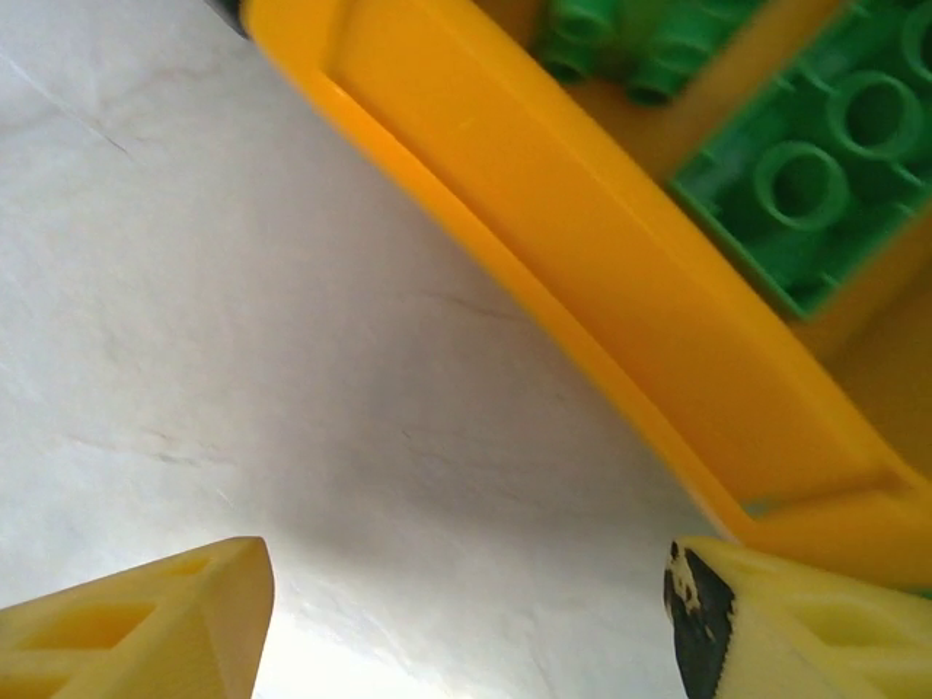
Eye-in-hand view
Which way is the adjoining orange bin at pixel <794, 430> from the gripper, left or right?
right
